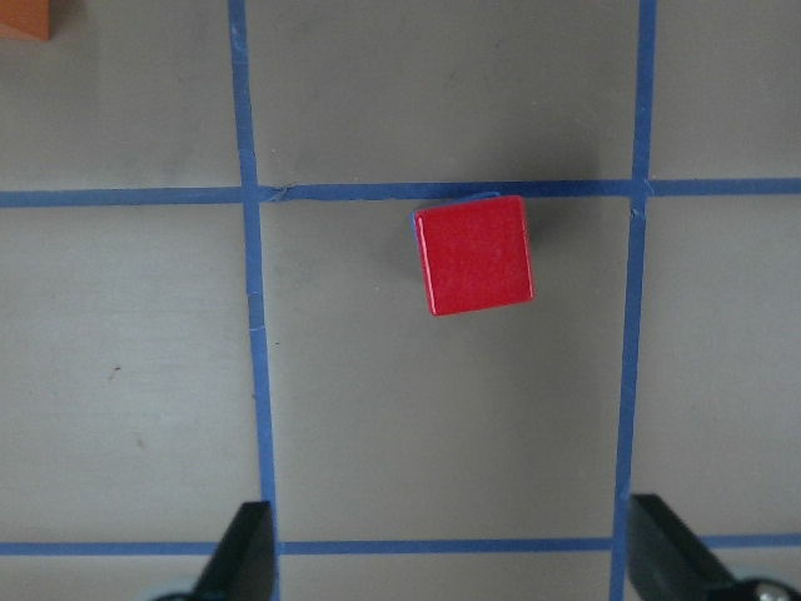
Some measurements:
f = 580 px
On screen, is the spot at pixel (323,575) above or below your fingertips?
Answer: The spot at pixel (323,575) appears below the fingertips in the shot.
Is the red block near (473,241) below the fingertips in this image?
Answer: No.
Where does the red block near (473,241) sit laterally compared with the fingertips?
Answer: Around 2.5 centimeters to the right.
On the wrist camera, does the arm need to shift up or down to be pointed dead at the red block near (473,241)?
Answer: Up from the camera's view.
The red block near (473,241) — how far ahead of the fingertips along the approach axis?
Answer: Looks like 15.4 centimeters.
